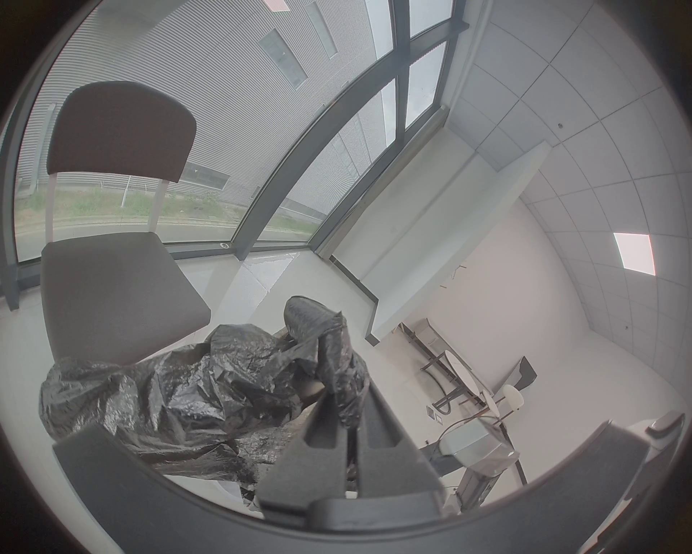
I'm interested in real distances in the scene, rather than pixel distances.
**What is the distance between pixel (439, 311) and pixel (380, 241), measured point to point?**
~1.44 m

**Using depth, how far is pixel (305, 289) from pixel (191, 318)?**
~1.45 m

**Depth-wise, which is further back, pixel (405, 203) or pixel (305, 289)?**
pixel (405, 203)

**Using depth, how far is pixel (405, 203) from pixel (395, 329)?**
~1.92 m

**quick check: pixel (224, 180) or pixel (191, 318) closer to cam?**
pixel (191, 318)

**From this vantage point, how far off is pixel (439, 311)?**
~2.70 m

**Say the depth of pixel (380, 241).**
~2.87 m

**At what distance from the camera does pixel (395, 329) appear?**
~2.76 m

